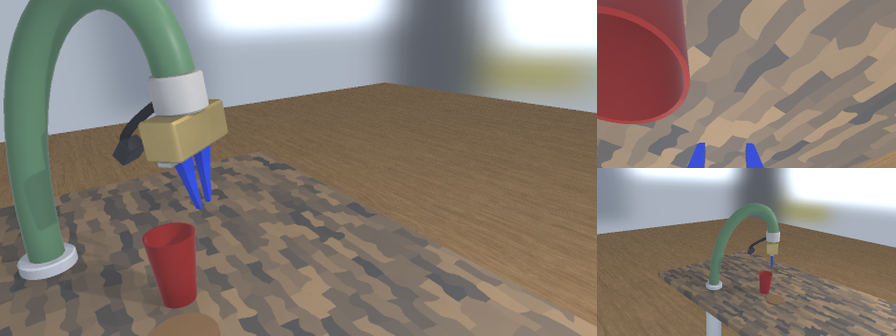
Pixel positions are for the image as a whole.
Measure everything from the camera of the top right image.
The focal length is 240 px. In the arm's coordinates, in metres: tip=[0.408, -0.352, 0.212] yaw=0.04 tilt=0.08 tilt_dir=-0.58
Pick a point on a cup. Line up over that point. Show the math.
Cup: at (618, 49)
Where the gripper would land: (716, 19)
Offset right in the image: about -0.071 m
Offset up in the image: about 0.006 m, ignoring height (the point only appears below the landing spot because of the viewpoint)
Image right, in the arm's axes = (cos(yaw), sin(yaw)) = (cos(0.04), sin(0.04)) = (0.999, 0.040)
Image up, in the arm's axes = (-sin(yaw), cos(yaw)) = (-0.040, 0.999)
Move = offset right * image right + offset up * image up = -0.071 * (0.999, 0.040) + 0.006 * (-0.040, 0.999) = (-0.071, 0.003) m
Target = tip + move = (0.408, -0.352) + (-0.071, 0.003) = (0.337, -0.349) m
Distance to move = sqrt((-0.071)^2 + 0.003^2) = 0.071 m
Lined up before the move (within 0.02 m)? 0.071 >= 0.02, so no
